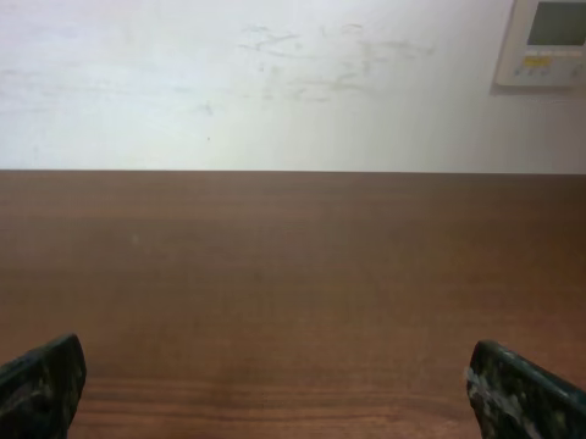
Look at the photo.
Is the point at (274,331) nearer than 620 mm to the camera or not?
yep
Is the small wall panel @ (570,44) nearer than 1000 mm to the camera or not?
yep
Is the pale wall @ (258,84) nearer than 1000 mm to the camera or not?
yep
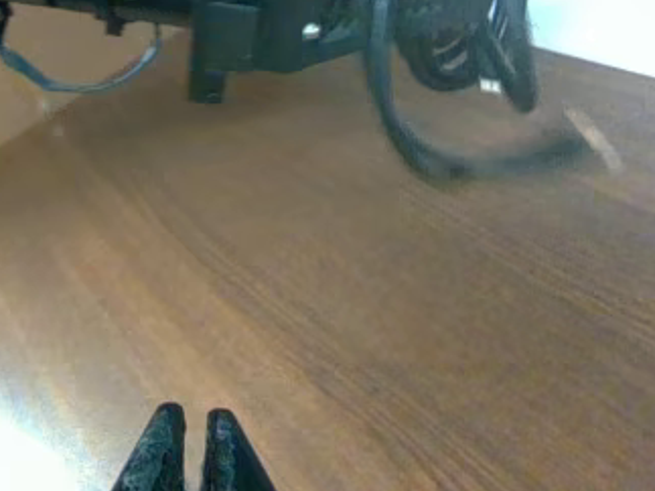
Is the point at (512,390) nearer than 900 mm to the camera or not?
yep
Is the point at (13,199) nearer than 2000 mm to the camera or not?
yep
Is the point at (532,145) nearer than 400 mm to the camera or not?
nope
